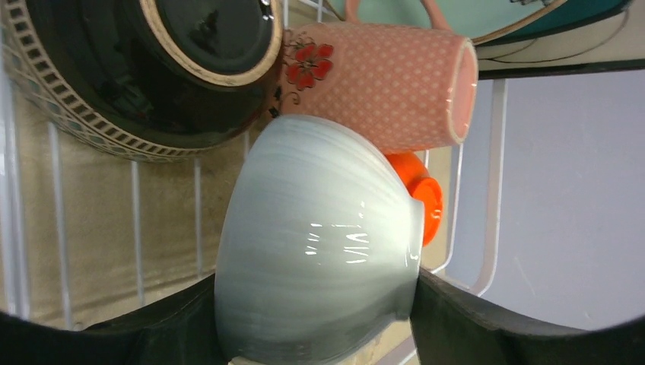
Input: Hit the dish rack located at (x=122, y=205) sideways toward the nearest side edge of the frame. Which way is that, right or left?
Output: left
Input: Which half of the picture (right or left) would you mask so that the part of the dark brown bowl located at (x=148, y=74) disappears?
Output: left
